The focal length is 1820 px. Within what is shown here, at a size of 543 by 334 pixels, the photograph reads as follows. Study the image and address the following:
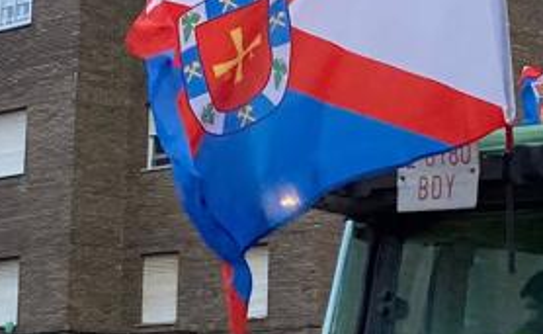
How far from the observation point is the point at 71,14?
2819 cm

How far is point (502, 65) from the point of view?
4.46m

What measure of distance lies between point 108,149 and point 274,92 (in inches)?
918

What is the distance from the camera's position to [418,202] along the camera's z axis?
4.76m

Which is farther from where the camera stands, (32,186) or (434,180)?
(32,186)

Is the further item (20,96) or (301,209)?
(20,96)

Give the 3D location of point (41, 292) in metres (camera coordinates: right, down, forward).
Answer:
(-3.48, 1.90, 27.70)

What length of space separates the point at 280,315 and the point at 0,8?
7.67 metres

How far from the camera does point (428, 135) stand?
4575 millimetres

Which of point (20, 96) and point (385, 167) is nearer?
point (385, 167)

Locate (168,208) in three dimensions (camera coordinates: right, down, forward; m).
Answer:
(-1.55, 0.62, 27.62)

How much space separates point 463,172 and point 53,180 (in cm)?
2359

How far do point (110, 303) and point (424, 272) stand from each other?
23.2 m

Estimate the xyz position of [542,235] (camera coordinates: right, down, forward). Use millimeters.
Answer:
(690, 174, 4644)

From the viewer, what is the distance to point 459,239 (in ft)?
16.1

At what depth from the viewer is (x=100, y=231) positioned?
2793cm

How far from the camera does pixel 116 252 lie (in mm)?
28090

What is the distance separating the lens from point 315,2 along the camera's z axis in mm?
5008

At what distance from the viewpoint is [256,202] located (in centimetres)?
494

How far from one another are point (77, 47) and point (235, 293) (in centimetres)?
2310

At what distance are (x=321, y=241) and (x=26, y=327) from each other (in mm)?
5524
